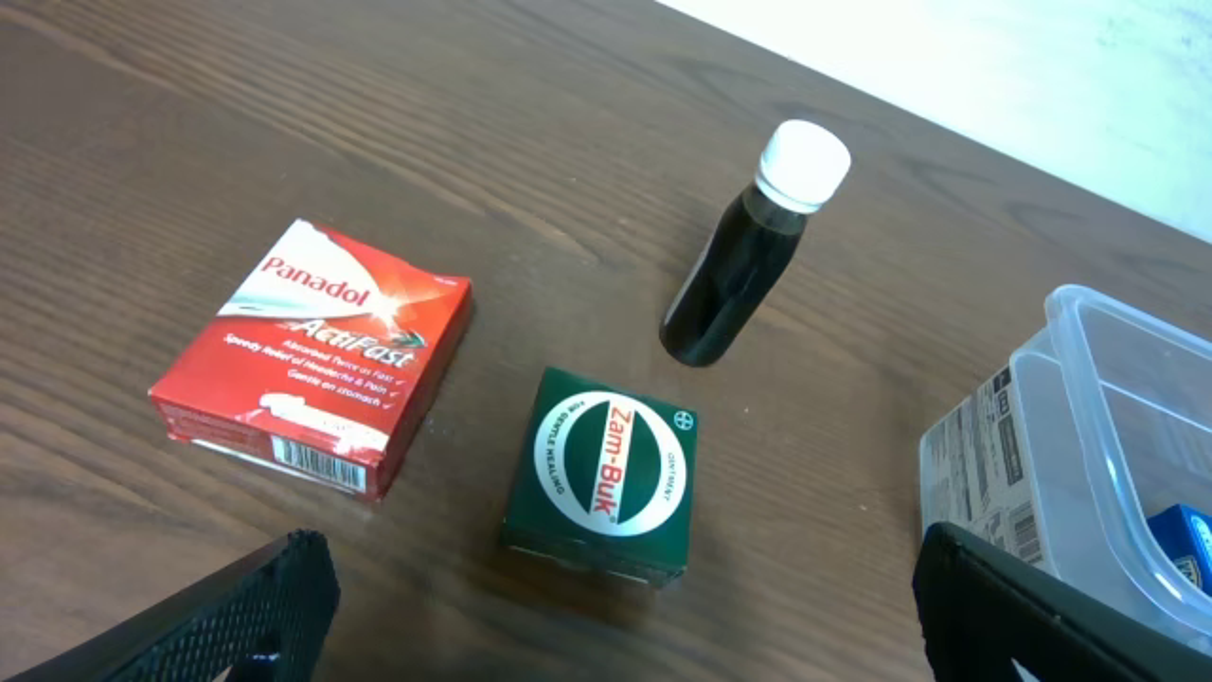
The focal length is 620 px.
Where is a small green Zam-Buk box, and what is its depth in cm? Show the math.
Position in the image: (603, 482)
Edges: (589, 567), (633, 395)
Size in the image = √((633 - 589)² + (567 - 395)²) = 178 px
Actual size ≈ 6.4 cm
Distance = focal length × actual size / size in the image = 620 × 6.4 / 178 = 22.3 cm
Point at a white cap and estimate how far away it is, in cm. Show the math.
Position in the image: (805, 158)
Edges: (777, 203), (825, 131)
Size in the image = √((825 - 777)² + (203 - 131)²) = 87 px
Actual size ≈ 3.2 cm
Distance = focal length × actual size / size in the image = 620 × 3.2 / 87 = 22.8 cm
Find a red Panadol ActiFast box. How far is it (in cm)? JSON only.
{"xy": [296, 389], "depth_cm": 19.4}
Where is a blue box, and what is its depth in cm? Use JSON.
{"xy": [1180, 527], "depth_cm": 27.1}
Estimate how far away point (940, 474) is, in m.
0.272
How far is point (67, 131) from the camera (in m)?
0.266
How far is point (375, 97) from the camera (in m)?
0.342
